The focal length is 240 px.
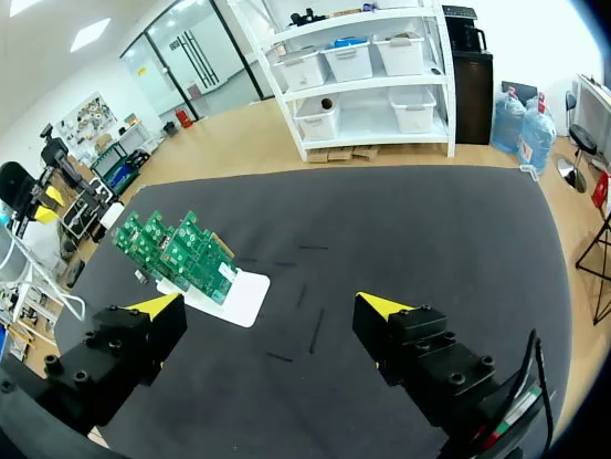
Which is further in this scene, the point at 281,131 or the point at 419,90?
the point at 281,131

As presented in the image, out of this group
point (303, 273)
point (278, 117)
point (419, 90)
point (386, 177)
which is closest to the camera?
point (303, 273)

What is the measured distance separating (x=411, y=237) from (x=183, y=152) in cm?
347.5

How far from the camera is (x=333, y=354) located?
9.27 inches

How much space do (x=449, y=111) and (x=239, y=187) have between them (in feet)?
4.479

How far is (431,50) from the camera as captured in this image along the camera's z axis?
42.93 inches

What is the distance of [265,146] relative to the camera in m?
2.174

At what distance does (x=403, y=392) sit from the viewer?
0.183 m

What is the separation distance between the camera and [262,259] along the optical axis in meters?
0.353

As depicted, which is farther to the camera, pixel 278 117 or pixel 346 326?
pixel 278 117

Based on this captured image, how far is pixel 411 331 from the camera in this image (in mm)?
73

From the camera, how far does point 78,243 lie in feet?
8.037

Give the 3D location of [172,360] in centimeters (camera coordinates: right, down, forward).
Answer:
(-19.2, 20.3, 27.1)

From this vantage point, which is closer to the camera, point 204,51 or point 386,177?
point 386,177

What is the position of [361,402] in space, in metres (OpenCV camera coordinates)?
(0.065, 0.180, 0.190)

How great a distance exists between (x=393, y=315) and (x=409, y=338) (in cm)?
1.4

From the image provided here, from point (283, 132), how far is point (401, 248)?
7.348ft

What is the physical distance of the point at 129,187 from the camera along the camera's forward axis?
117.20 inches

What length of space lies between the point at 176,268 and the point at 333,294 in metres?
0.187

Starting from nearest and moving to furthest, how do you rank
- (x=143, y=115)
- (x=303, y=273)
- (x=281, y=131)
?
(x=303, y=273) → (x=281, y=131) → (x=143, y=115)

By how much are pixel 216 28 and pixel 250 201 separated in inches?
141.36

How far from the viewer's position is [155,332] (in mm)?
68

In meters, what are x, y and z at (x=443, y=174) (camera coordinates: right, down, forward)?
(0.241, -0.089, 0.343)
